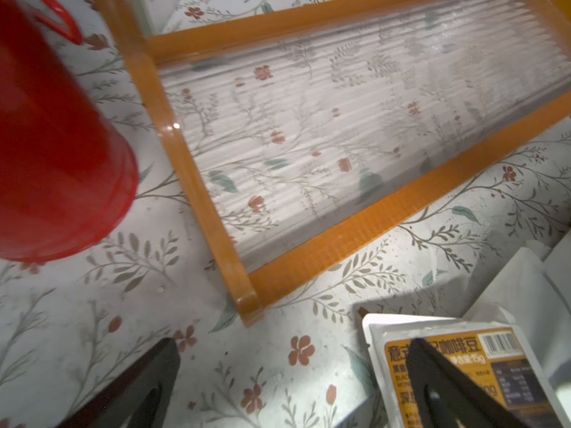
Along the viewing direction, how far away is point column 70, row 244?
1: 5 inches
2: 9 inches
1
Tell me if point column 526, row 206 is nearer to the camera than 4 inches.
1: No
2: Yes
1
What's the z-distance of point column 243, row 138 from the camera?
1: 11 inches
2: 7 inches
2
